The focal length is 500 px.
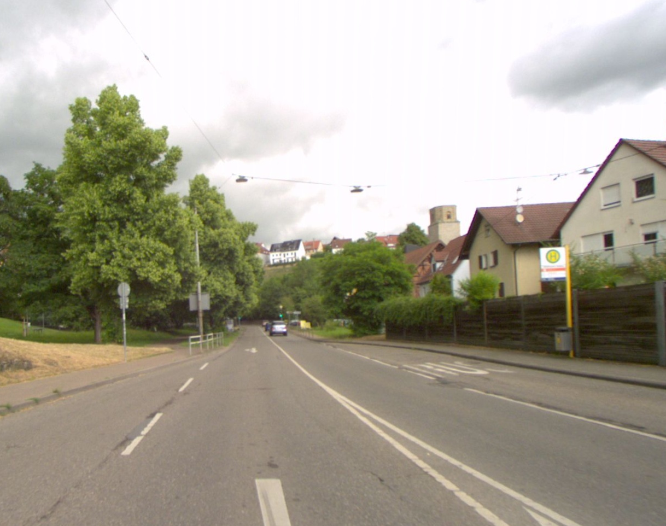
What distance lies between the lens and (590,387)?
1289 cm

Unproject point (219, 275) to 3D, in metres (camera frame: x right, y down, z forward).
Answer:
(-10.25, 1.04, 42.96)

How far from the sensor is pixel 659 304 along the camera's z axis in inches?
567

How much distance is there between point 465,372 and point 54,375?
1272 cm

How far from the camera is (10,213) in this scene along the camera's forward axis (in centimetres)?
3818

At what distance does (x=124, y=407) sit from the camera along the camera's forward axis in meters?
9.40

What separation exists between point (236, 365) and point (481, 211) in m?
29.9

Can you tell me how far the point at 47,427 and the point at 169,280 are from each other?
1839 centimetres

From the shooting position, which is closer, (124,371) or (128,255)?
(124,371)

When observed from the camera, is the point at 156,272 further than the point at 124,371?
Yes

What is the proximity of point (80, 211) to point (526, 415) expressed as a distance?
2288 cm

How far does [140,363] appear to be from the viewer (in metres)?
18.6

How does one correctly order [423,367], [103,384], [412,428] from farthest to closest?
[423,367] > [103,384] > [412,428]

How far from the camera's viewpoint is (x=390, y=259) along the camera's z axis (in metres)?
37.2

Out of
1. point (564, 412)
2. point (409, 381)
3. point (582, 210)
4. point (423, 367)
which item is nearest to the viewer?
point (564, 412)

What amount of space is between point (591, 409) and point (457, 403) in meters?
2.22

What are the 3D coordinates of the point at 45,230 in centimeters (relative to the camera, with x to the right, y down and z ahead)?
(-2449, -306, 3841)

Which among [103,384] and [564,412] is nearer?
[564,412]

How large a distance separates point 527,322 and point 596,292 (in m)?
2.93

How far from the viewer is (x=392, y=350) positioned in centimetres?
2731

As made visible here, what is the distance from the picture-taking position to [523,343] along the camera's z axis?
20231 millimetres

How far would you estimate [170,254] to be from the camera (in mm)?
25100

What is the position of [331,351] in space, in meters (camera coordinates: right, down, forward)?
(-0.41, 5.09, 29.11)
